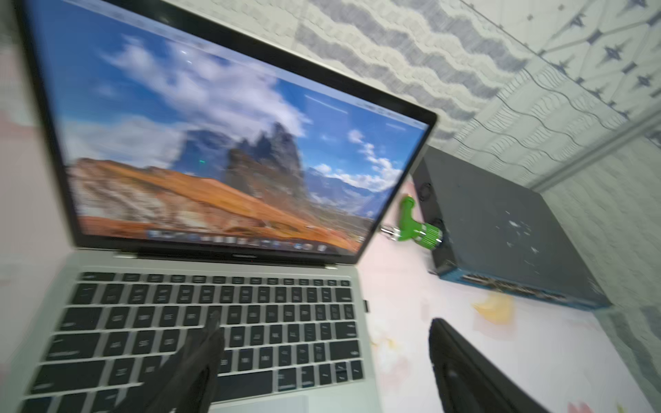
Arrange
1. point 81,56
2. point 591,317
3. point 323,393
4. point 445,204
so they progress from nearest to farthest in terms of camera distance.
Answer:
point 81,56 → point 323,393 → point 445,204 → point 591,317

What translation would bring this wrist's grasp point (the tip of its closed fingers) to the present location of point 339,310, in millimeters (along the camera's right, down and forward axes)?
(16, 73, 183)

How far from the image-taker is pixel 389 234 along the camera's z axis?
0.380m

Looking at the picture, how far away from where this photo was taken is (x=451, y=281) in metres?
0.385

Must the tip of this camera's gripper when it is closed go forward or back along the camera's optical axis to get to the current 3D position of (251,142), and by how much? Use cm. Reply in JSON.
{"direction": "forward", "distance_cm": 9.2}

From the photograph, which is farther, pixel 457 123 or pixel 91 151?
pixel 457 123

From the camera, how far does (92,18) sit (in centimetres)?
12.8

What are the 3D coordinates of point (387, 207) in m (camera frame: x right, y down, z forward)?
(0.070, 0.007, 0.264)

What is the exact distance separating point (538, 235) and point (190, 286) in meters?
0.655

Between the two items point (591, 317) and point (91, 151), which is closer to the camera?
point (91, 151)

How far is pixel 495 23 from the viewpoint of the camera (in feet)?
1.228

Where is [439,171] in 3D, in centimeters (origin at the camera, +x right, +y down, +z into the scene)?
(22.7, -5.4, 46.5)

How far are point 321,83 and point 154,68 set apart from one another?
0.109 meters

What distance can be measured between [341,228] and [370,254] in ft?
0.344

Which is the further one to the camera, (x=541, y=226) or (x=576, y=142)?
(x=576, y=142)

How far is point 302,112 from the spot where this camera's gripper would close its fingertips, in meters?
0.145

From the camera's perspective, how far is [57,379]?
0.560 feet

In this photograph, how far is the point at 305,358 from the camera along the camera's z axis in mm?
239

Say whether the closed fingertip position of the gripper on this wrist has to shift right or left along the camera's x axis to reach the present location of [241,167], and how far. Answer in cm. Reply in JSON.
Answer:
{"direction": "left", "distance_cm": 7.3}

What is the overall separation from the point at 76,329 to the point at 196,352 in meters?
0.199

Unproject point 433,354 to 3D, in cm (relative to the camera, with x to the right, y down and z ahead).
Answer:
(4.4, 5.8, 9.4)

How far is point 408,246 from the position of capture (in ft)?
1.270

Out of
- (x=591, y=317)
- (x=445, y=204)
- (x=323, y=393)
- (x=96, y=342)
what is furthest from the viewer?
(x=591, y=317)

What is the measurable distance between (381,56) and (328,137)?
296mm

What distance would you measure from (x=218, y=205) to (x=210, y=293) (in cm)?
8.7

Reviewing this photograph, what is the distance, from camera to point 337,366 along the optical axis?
0.812ft

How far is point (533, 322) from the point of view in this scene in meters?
0.418
